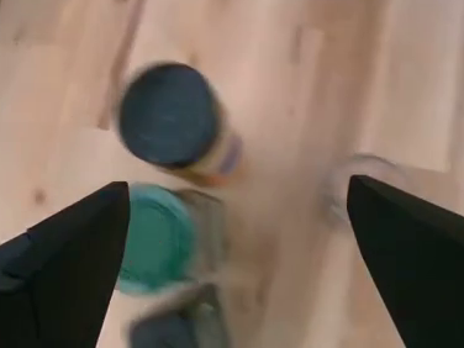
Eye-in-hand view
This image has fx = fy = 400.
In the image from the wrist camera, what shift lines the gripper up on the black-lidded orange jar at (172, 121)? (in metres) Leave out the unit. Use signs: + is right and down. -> [-0.023, -0.002]
